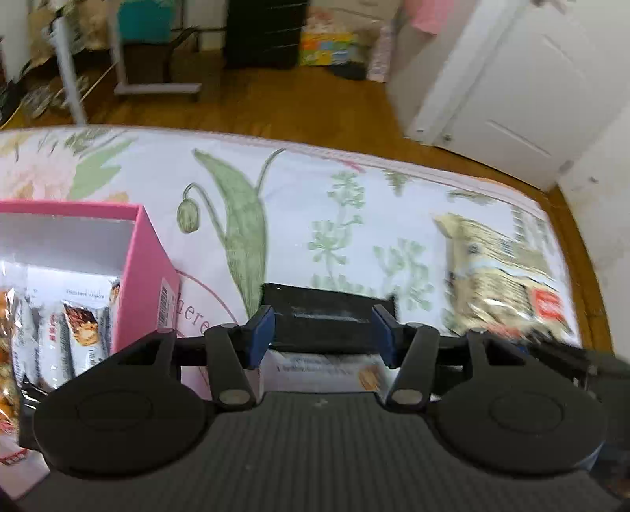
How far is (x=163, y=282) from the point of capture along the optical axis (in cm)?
17.7

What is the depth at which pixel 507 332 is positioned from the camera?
23.5 centimetres

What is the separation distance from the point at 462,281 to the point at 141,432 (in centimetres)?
29.1

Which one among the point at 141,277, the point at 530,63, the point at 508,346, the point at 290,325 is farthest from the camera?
the point at 530,63

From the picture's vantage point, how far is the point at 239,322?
0.226m

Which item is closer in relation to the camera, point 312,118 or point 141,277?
point 141,277

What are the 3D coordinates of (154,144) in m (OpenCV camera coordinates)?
(-0.205, -0.124, 0.313)

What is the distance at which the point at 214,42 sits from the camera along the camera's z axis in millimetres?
1202

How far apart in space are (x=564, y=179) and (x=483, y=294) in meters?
1.633

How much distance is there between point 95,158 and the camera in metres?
0.277

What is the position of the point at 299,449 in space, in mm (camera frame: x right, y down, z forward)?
(-3, 38, 45)

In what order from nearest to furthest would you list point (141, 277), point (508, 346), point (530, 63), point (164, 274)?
1. point (508, 346)
2. point (141, 277)
3. point (164, 274)
4. point (530, 63)

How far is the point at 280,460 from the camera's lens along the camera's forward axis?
42 mm

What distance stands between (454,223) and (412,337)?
0.252 m

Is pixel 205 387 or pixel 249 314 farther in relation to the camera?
pixel 249 314

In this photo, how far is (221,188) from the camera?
29.1cm

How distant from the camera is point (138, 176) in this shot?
276mm

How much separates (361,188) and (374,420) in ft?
0.983

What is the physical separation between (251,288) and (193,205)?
0.342 ft

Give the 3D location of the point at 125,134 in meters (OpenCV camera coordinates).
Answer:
(-0.258, -0.145, 0.313)

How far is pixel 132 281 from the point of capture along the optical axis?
0.128m

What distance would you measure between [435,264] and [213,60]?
144.1 cm

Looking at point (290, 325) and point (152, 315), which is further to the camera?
point (290, 325)
